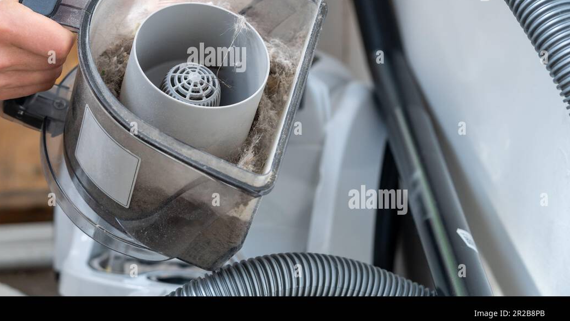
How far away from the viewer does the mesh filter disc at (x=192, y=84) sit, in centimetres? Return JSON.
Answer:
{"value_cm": 78.8}
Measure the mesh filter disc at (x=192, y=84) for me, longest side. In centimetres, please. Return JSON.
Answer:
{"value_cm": 4.6}
